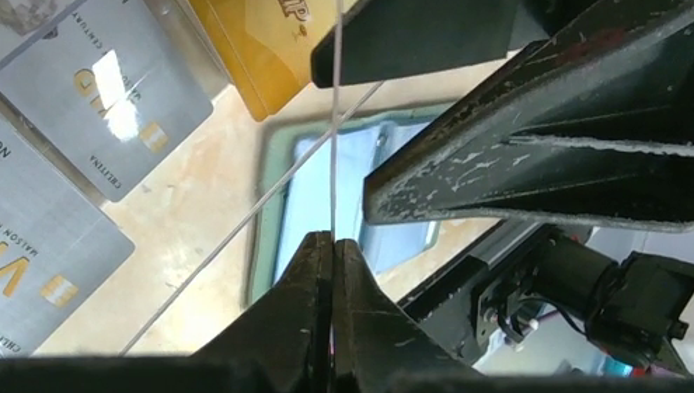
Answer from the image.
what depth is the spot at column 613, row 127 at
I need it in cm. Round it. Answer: Estimated at 13 centimetres.
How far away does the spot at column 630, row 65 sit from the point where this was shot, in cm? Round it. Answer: I'd estimate 12 centimetres.
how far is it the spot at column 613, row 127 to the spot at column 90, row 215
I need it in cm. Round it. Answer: It's about 15 centimetres.
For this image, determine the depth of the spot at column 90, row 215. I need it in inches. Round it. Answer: The depth is 7 inches.
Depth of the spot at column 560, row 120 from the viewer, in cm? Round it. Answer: Approximately 13 centimetres.
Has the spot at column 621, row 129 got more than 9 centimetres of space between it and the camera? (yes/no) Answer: yes
